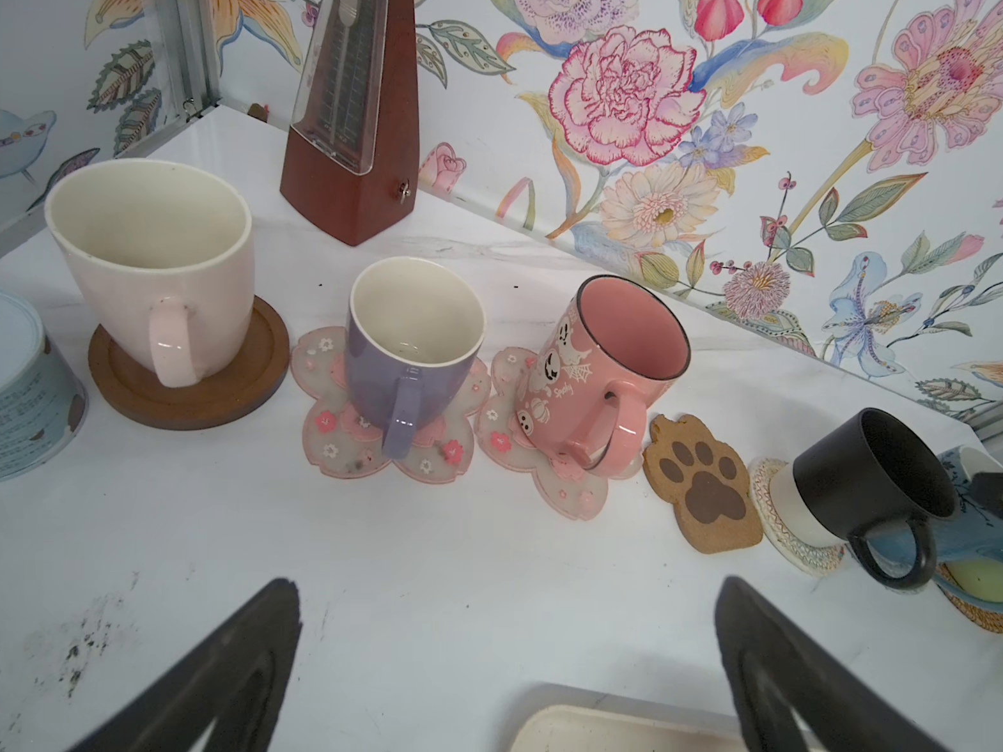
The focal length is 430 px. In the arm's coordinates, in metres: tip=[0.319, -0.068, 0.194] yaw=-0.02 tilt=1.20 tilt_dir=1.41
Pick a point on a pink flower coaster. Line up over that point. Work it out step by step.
Pink flower coaster: at (341, 441)
Going straight down, the gripper lands at: (381, 697)
Error right in the image ≈ -0.052 m
Error up in the image ≈ 0.131 m
Image right, in the arm's axes = (cos(yaw), sin(yaw)) = (cos(-0.02), sin(-0.02)) = (1.000, -0.020)
Image up, in the arm's axes = (-sin(yaw), cos(yaw)) = (0.020, 1.000)
Move = error right × image right + error up × image up = -0.052 × (1.000, -0.020) + 0.131 × (0.020, 1.000) = (-0.049, 0.132) m
New position = tip + move = (0.319, -0.068) + (-0.049, 0.132) = (0.270, 0.064) m
Length of the move = √((-0.049)² + 0.132²) = 0.141 m
Already lined up (within 0.02 m)? 0.141 ≥ 0.02, so no
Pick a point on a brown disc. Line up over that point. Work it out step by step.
Brown disc: at (201, 406)
Going straight down, the gripper lands at: (381, 697)
Error right in the image ≈ -0.137 m
Error up in the image ≈ 0.132 m
Image right, in the arm's axes = (cos(yaw), sin(yaw)) = (cos(-0.02), sin(-0.02)) = (1.000, -0.020)
Image up, in the arm's axes = (-sin(yaw), cos(yaw)) = (0.020, 1.000)
Move = error right × image right + error up × image up = -0.137 × (1.000, -0.020) + 0.132 × (0.020, 1.000) = (-0.134, 0.135) m
New position = tip + move = (0.319, -0.068) + (-0.134, 0.135) = (0.185, 0.067) m
Length of the move = √((-0.134)² + 0.135²) = 0.190 m
Already lined up (within 0.02 m)? 0.190 ≥ 0.02, so no
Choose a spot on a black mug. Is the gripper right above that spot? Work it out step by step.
Black mug: at (869, 480)
Going straight down, the gripper lands at: (381, 697)
Error right in the image ≈ 0.330 m
Error up in the image ≈ 0.125 m
Image right, in the arm's axes = (cos(yaw), sin(yaw)) = (cos(-0.02), sin(-0.02)) = (1.000, -0.020)
Image up, in the arm's axes = (-sin(yaw), cos(yaw)) = (0.020, 1.000)
Move = error right × image right + error up × image up = 0.330 × (1.000, -0.020) + 0.125 × (0.020, 1.000) = (0.333, 0.118) m
New position = tip + move = (0.319, -0.068) + (0.333, 0.118) = (0.652, 0.050) m
Length of the move = √(0.333² + 0.118²) = 0.353 m
Lined up (within 0.02 m)? 0.353 ≥ 0.02, so no
